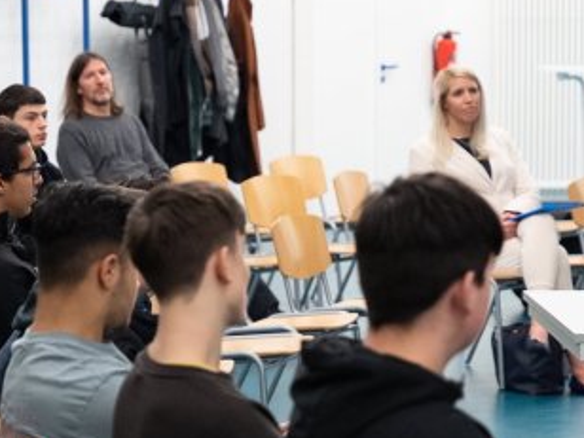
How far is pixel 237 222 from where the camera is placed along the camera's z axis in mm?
3113

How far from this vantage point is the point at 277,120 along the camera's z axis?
12740 mm

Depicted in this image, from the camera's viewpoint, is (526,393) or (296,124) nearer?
(526,393)

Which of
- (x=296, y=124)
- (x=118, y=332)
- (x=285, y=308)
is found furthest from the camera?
(x=296, y=124)

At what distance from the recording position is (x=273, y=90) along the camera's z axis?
12768 mm

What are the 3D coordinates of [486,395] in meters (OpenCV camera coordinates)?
(0.77, 0.70, 7.62)

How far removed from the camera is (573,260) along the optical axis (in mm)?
8297

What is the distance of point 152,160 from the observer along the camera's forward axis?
9190 mm

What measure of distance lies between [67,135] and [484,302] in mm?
6610

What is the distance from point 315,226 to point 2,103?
1263mm

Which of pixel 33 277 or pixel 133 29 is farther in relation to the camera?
pixel 133 29

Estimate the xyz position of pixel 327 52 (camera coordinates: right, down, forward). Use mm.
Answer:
(239, -1131, 13183)

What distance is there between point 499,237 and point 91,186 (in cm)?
126

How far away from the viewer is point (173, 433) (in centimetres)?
281

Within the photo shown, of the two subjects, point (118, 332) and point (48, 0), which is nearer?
point (118, 332)

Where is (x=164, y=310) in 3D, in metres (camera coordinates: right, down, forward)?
(-0.20, 0.14, 3.02)

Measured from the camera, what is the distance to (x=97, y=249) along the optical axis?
11.4 ft

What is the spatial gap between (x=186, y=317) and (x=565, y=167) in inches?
472

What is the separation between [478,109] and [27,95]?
183 cm

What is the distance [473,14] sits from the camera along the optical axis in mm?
14560

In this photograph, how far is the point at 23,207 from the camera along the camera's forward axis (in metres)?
5.01

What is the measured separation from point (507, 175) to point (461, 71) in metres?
0.47

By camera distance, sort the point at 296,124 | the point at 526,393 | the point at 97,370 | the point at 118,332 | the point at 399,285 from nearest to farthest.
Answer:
the point at 399,285, the point at 97,370, the point at 118,332, the point at 526,393, the point at 296,124
